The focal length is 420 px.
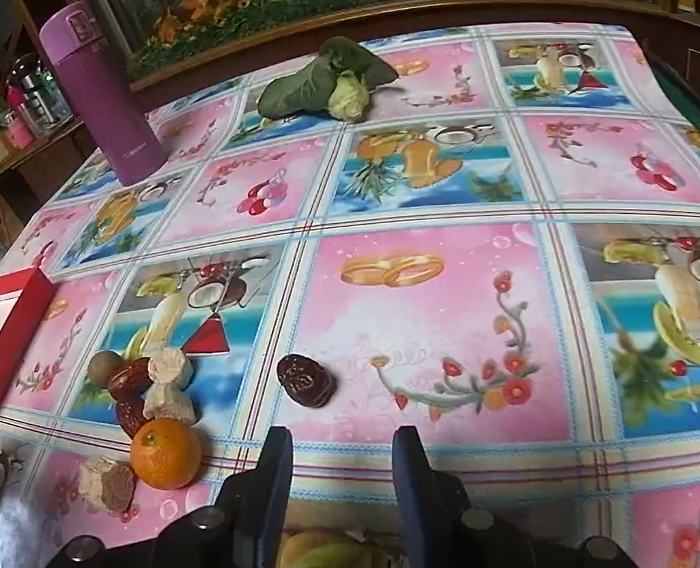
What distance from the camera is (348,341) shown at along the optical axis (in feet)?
0.623

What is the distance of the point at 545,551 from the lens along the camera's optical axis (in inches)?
2.43

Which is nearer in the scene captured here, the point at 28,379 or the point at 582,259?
the point at 582,259

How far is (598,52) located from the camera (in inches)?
13.28

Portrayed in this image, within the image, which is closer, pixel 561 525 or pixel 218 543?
pixel 218 543

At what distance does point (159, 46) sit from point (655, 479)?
5.106ft

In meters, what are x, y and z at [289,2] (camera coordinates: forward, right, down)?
(1.041, -0.171, -0.848)

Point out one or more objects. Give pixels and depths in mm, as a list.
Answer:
- lone dark date (306, 380): 162 mm
- tray (2, 356): 236 mm

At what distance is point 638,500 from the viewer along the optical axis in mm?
107

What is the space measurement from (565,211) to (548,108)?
0.515ft

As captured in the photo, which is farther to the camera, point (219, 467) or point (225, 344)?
point (225, 344)

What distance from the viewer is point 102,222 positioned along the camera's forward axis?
0.374 m

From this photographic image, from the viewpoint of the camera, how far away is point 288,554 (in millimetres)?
126

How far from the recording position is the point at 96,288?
285 millimetres

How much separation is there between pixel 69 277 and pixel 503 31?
0.501 m

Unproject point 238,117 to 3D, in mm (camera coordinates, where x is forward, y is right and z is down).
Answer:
(448, -126, -195)

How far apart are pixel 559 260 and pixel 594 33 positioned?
353 millimetres

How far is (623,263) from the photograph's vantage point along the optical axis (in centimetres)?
18.2
